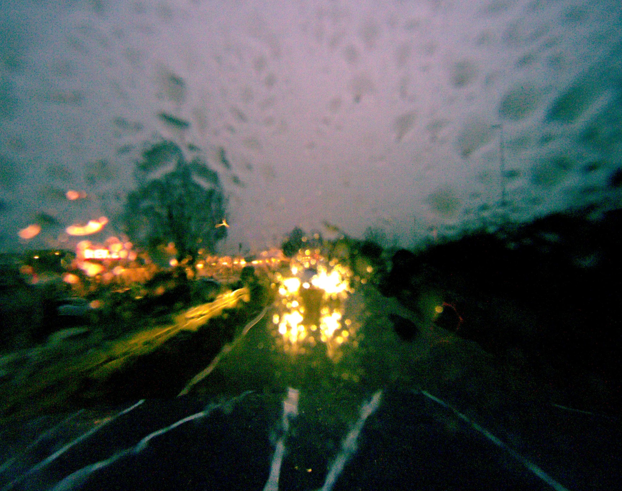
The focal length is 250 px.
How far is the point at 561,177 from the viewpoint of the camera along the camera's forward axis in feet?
9.62

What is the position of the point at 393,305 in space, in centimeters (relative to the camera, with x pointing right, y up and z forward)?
(264, -194, 824)

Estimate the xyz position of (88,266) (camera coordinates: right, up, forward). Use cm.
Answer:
(-3300, -312, 3575)

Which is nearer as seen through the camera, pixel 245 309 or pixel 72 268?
pixel 245 309

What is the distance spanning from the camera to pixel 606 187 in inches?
105

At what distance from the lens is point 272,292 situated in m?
13.2

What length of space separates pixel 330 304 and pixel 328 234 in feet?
125

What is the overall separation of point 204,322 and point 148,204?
8.26 m

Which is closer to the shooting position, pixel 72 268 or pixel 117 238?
pixel 117 238

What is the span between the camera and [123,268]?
40.6 m

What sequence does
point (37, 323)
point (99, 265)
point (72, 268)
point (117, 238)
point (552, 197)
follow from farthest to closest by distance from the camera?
point (99, 265) → point (72, 268) → point (37, 323) → point (117, 238) → point (552, 197)

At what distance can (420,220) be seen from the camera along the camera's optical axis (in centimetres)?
4286

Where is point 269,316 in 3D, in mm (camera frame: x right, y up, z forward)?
(-1272, -2175, 7637)

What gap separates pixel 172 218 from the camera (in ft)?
29.9

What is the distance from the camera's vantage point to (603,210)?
9.20ft

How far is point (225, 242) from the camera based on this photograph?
10966 mm

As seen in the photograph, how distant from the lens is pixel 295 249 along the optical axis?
33307mm

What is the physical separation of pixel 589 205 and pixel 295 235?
31824 millimetres

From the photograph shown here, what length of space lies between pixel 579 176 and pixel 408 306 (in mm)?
5650

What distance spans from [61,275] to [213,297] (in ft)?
82.0

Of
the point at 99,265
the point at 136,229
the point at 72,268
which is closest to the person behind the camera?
the point at 136,229

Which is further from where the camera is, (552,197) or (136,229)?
(136,229)

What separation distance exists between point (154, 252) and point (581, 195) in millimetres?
11233
